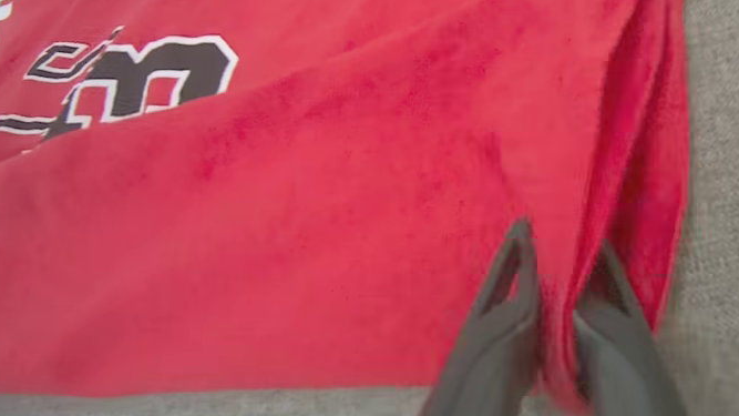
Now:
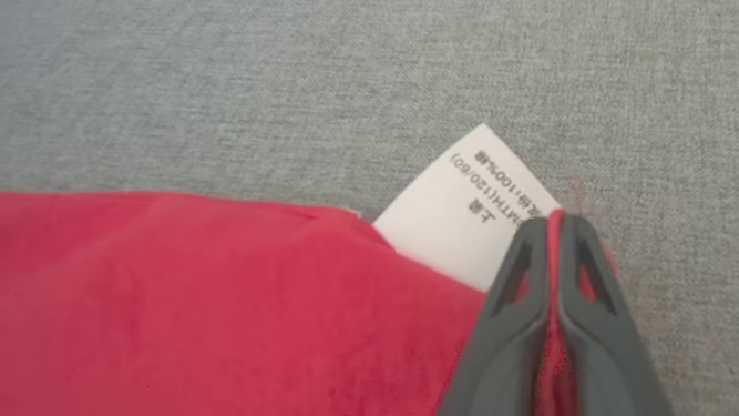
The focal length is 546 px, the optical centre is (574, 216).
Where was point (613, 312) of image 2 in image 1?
on the gripper
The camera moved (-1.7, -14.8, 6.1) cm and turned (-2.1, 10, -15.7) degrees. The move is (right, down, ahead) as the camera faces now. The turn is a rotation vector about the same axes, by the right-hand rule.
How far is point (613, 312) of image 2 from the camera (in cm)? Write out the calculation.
In image 1: it moves with the camera, so can't triangulate
Estimated depth ≈ 8.1 cm
